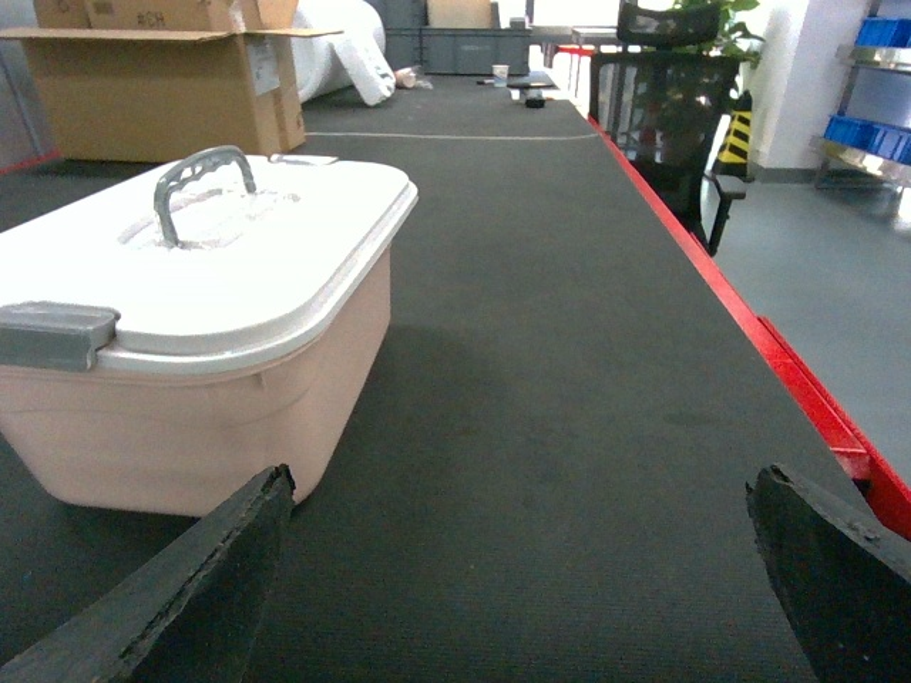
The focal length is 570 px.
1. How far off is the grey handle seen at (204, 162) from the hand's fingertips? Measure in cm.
That's about 37.5 cm.
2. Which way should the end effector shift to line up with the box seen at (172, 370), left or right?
Pretty sure it's left.
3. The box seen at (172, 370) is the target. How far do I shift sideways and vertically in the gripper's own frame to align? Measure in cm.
The gripper should go 14.6 cm left and 6.7 cm down.
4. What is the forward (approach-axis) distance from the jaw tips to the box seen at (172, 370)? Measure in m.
0.144 m forward.
